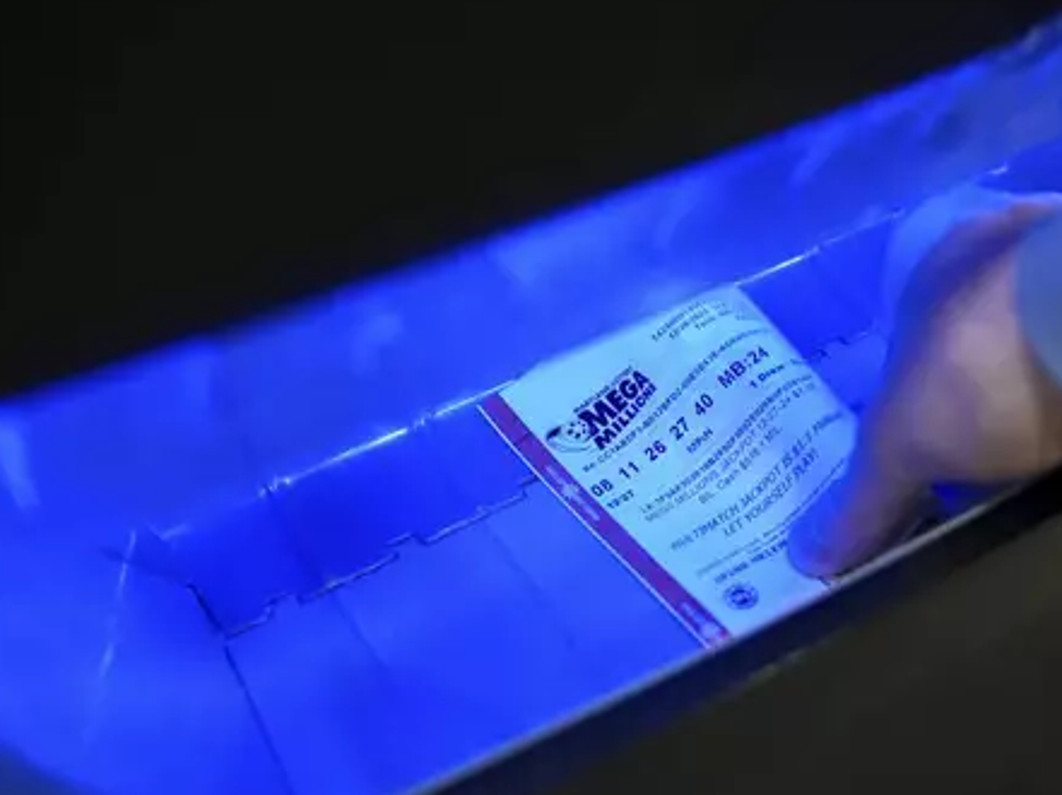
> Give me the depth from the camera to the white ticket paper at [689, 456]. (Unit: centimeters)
81.0 cm.
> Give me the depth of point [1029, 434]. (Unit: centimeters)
64.9 cm.
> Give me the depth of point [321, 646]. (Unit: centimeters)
78.1 cm.
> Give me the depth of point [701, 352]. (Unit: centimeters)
81.7 cm.
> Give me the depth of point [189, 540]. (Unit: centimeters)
78.7 cm.
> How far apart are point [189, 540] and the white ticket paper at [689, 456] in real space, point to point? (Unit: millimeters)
154 mm.
